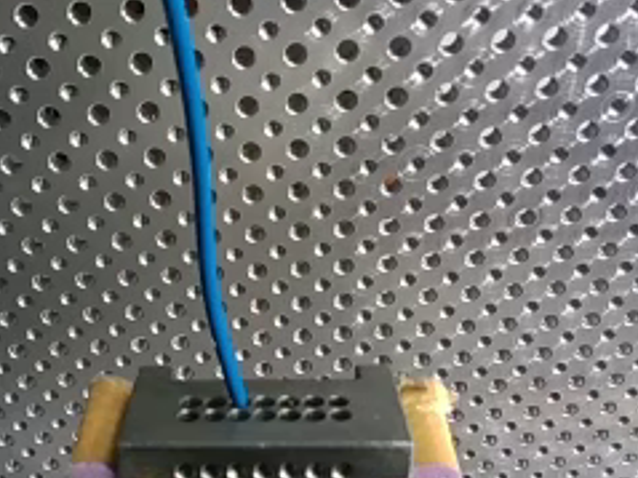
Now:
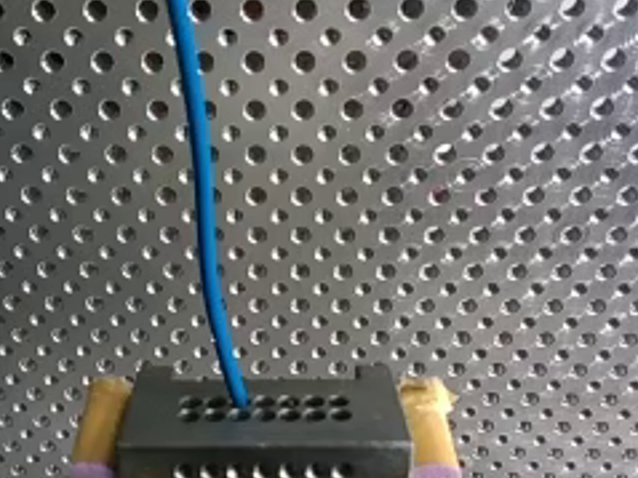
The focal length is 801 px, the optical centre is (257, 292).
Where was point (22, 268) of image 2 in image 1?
out of view
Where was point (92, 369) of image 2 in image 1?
[53, 384]
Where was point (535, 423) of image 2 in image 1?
[505, 409]
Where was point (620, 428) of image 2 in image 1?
[590, 409]
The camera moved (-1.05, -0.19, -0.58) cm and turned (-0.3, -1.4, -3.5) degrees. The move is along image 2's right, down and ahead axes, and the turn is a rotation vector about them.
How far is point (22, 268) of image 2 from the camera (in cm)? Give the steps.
Match in image 1: out of view, so can't triangulate
Depth ≈ 37.8 cm
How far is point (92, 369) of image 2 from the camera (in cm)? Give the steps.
Match in image 1: (53, 384)
Lens distortion: small
With the camera's turn undone = (53, 384) rotated by (0.3, 1.4, 3.5) degrees = (69, 367)
Parallax in x = 69 - 92 = -23 px
Pixels from centre = 69 - 257 = -188 px
Depth = (focal length * move right - pixels from centre * move ahead) / parallax = (801 * (-1.05) - (-188) * (-0.58)) / (-23) = (-841.05 - 109.04) / (-23) = -950.09 / (-23) = 41.3 cm
